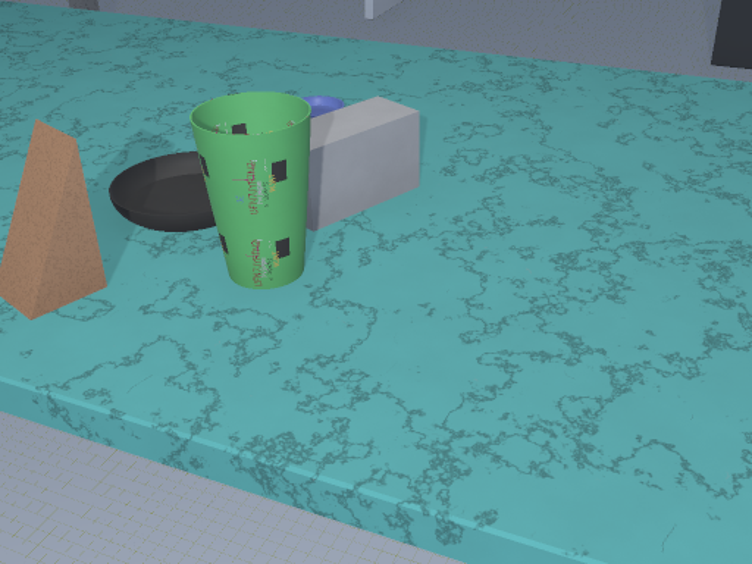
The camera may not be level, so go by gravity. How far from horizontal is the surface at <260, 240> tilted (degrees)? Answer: 84
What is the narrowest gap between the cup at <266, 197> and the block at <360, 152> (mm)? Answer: 29
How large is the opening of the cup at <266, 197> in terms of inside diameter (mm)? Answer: 76
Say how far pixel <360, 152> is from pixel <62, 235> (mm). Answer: 232
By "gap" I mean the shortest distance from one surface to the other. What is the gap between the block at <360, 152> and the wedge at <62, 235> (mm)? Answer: 155
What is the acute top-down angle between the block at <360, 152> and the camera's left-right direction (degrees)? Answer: 42
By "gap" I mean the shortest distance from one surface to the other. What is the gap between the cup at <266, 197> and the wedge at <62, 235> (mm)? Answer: 73
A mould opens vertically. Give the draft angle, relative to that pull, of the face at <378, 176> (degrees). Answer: 0
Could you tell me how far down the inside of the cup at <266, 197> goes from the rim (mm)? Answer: 114
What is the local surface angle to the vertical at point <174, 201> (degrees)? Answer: 90
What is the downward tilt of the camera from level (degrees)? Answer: 31
